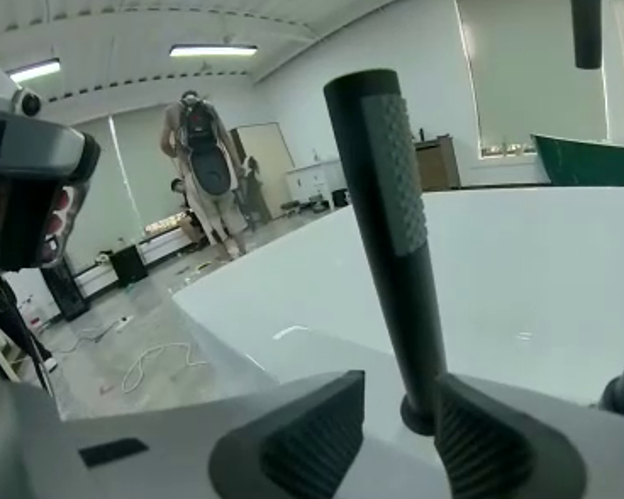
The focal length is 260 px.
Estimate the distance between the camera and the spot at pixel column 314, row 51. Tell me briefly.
Maybe 4.2 m.
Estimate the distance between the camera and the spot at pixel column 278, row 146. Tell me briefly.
Maybe 5.7 m.
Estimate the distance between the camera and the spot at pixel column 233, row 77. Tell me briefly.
Maybe 5.3 m.
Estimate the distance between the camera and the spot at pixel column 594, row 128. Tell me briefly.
Maybe 1.8 m.
